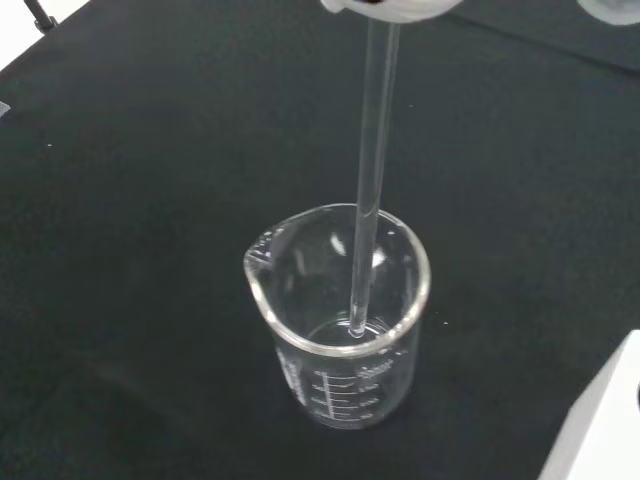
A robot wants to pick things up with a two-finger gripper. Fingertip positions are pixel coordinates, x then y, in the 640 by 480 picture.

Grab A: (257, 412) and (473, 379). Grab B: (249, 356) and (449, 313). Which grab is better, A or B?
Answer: B

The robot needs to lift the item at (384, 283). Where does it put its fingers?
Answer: [[232, 319], [446, 298]]

